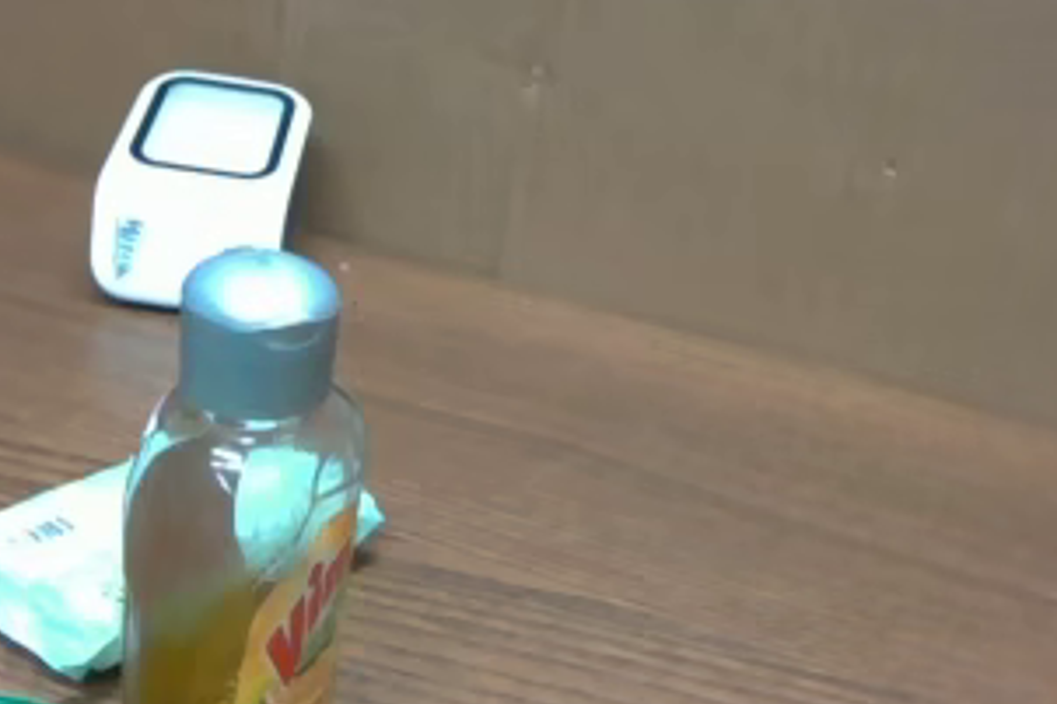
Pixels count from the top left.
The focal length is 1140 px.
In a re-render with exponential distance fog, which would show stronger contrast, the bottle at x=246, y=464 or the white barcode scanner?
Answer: The bottle
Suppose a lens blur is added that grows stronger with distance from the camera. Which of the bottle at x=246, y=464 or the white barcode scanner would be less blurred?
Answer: The bottle
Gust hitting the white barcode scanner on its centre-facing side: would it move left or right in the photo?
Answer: Left
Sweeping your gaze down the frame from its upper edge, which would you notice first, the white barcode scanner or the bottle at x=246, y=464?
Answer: The white barcode scanner
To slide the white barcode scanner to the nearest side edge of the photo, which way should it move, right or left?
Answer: Left
